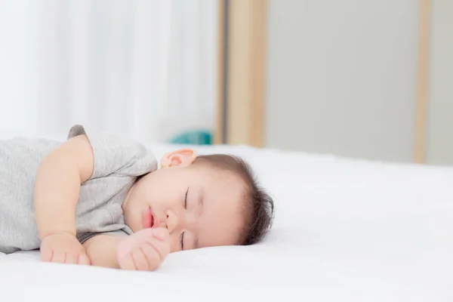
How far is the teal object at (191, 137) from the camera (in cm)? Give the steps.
Endpoints: (170, 141), (212, 141)
Real size ≈ 23.1 cm
Size in the image = 212 - 170 = 42 px
Focal length ≈ 640 px
Depth = focal length * real size / size in the image = 640 * 23.1 / 42 = 352.0 cm
